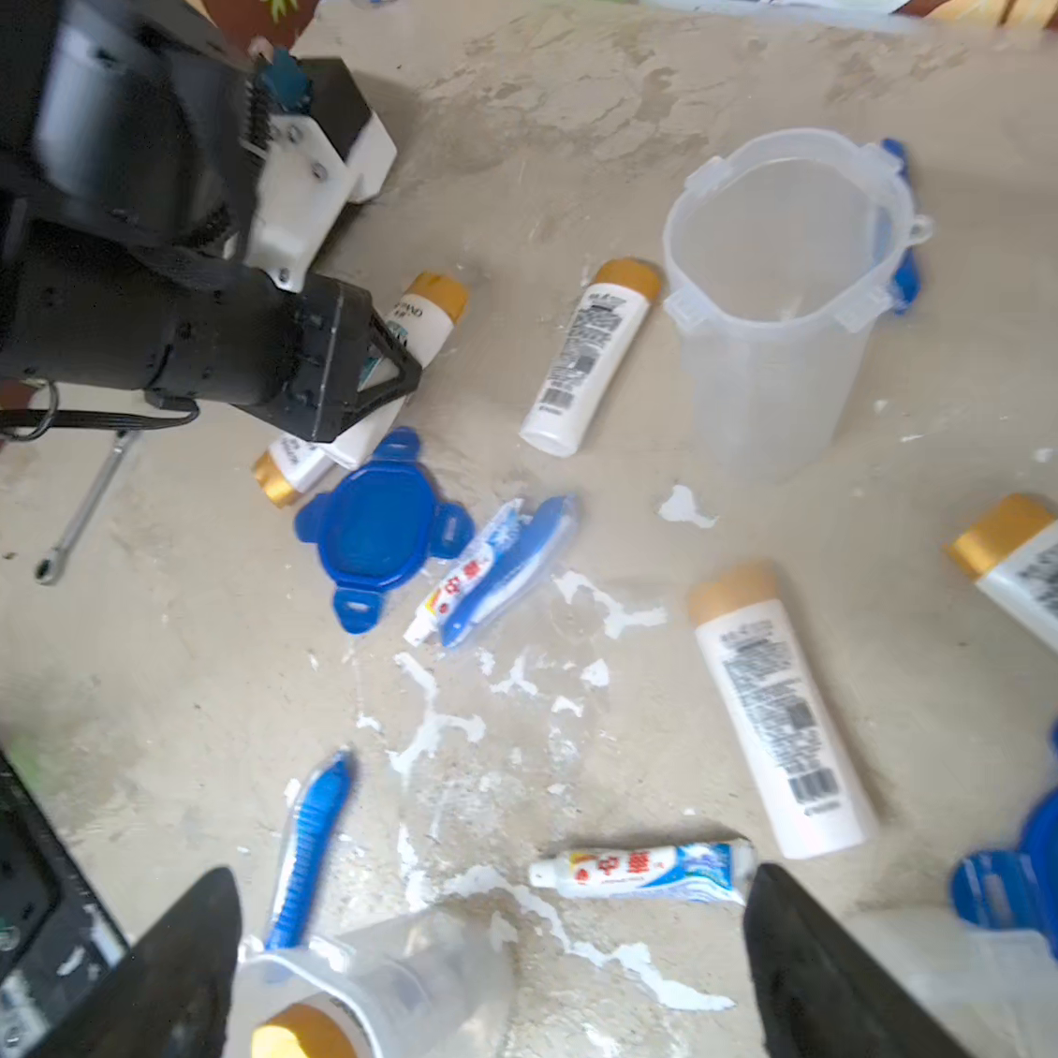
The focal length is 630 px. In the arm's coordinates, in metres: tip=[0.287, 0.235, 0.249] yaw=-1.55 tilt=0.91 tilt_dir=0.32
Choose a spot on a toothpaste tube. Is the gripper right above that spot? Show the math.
Toothpaste tube: pixel (642, 869)
Where the gripper would land: (658, 852)
Gap right in the image: about -0.007 m
Gap up in the image: about -0.007 m
Image right, in the arm's axes = (cos(yaw), sin(yaw)) = (cos(-1.55), sin(-1.55)) = (0.021, -1.000)
Image up, in the arm's axes = (-sin(yaw), cos(yaw)) = (1.000, 0.021)
Move = gap right * image right + gap up * image up = -0.007 * (0.021, -1.000) + (-0.007) * (1.000, 0.021) = (-0.007, 0.007) m
Goal = tip + move = (0.287, 0.235) + (-0.007, 0.007) = (0.280, 0.242) m
Length of the move = sqrt((-0.007)^2 + 0.007^2) = 0.010 m
Lined up (within 0.02 m)? 0.010 < 0.02, so yes
